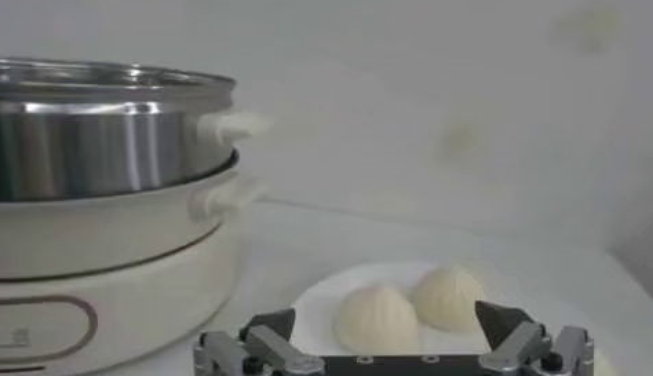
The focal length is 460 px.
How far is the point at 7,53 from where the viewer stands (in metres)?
0.847

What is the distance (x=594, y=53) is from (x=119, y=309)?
2.184 feet

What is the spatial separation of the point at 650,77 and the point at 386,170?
0.404 metres

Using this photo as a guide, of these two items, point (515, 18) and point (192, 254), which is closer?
point (192, 254)

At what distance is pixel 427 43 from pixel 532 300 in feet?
1.301

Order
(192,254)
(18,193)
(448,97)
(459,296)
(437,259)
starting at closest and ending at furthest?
(18,193) → (192,254) → (459,296) → (437,259) → (448,97)

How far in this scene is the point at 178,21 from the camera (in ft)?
2.551

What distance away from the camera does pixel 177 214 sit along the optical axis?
1.205ft

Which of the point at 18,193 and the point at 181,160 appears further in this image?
the point at 181,160

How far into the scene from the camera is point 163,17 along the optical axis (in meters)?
0.781

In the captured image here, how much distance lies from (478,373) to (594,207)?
24.99 inches

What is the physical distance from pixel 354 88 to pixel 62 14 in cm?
51.5

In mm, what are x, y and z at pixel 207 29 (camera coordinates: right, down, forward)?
(-192, -257, 770)

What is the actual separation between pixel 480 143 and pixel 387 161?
0.147 meters

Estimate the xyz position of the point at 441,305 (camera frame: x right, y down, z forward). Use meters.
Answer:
(0.119, 0.121, 0.455)

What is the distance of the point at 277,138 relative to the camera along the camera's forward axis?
30.24 inches

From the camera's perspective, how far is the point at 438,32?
670 mm

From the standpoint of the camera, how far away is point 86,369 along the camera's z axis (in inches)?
14.21

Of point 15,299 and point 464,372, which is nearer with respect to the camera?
point 464,372

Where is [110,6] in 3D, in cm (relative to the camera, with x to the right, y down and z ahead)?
(-35.4, -30.0, 79.5)

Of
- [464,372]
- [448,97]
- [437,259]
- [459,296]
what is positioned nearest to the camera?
[464,372]

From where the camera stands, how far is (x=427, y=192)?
2.373ft

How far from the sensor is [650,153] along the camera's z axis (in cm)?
63.0
